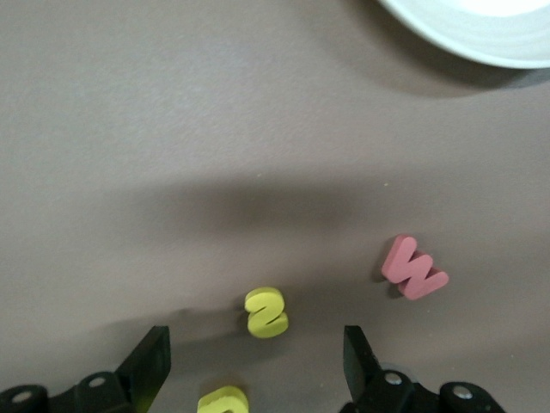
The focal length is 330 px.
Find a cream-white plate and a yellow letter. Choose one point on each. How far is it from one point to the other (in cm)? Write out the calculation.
Cream-white plate: pixel (504, 33), depth ~ 15.4 cm
Yellow letter: pixel (264, 303), depth ~ 16.6 cm
Difference in the image plane ~ 17.1 cm
Depth difference = 16.6 - 15.4 = 1.2 cm
Straight-line distance = sqrt(difference in the image plane**2 + depth difference**2) = sqrt(17.1**2 + 1.2**2) = 17.1 cm
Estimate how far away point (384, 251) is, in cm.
17.6
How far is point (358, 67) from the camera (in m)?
0.158
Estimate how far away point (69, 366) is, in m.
0.166
